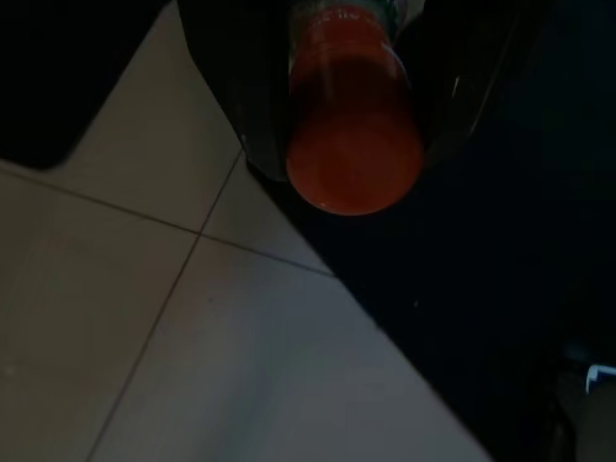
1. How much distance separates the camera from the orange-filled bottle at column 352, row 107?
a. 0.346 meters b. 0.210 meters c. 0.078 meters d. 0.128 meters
c
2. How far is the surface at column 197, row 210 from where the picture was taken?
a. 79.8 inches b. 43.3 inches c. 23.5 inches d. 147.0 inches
c
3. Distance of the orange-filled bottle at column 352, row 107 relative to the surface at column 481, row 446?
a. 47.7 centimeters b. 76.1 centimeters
a
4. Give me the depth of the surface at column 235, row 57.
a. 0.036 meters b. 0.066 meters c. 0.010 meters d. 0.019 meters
b
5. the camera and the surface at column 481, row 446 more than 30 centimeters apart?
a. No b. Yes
b
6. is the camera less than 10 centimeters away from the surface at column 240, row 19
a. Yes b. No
a
